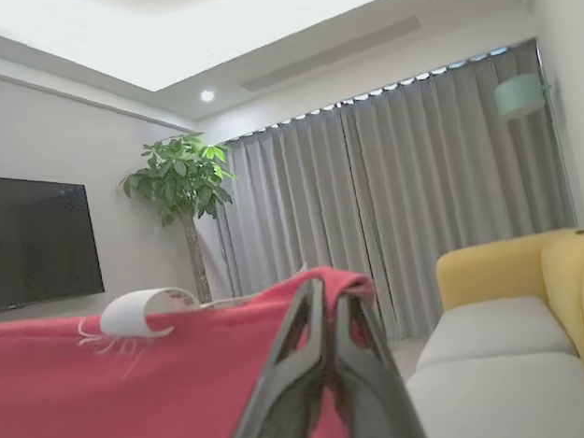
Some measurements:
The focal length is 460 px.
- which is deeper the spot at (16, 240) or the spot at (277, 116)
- the spot at (277, 116)
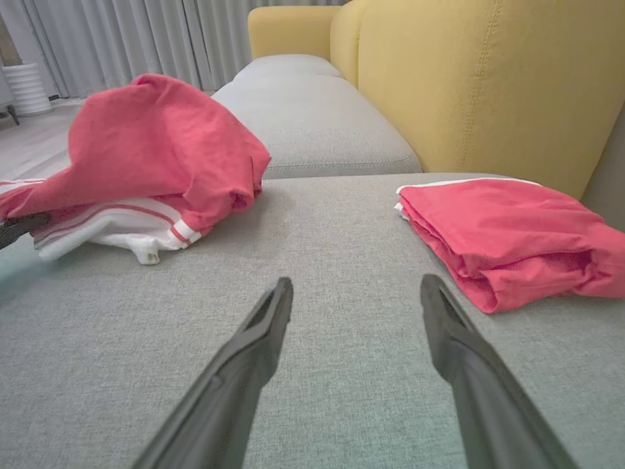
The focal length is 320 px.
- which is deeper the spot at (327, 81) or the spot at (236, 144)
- the spot at (327, 81)
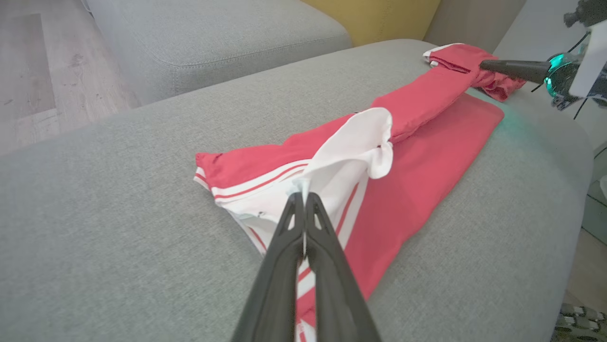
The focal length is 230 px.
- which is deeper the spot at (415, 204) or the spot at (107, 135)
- the spot at (107, 135)
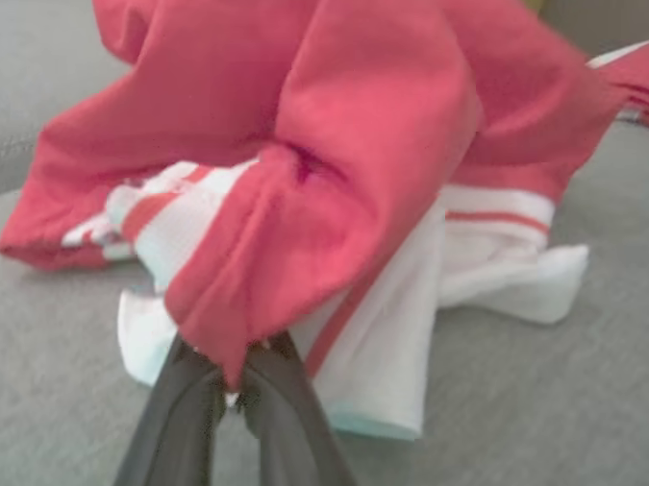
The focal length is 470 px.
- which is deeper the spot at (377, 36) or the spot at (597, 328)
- the spot at (597, 328)
